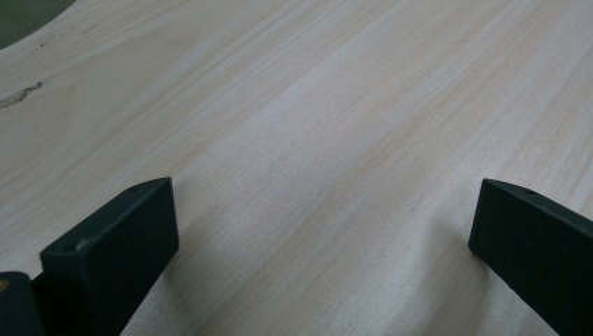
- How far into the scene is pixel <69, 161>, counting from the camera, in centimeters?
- 11.0 centimeters
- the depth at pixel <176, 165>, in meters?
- 0.109 meters
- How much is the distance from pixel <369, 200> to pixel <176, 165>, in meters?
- 0.069 meters
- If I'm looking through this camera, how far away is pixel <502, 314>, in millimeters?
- 88 millimeters
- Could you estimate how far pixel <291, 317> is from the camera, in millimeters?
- 88 millimeters
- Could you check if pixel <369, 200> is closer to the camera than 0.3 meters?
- Yep
